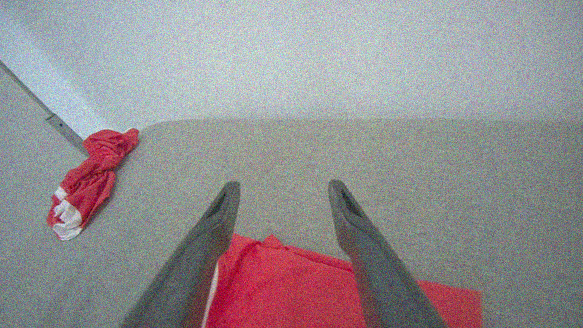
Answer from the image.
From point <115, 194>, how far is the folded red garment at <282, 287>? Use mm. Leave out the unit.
371
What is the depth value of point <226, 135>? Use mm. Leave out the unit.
436
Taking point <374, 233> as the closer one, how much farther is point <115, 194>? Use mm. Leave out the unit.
305
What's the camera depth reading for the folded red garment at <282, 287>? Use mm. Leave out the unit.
181
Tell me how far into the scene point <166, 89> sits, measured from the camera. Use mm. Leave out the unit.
704
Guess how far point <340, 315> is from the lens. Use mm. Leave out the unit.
165
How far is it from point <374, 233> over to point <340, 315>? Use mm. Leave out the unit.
120
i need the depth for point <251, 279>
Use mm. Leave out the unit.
190
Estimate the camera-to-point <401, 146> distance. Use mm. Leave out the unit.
298
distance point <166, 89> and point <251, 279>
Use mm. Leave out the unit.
740
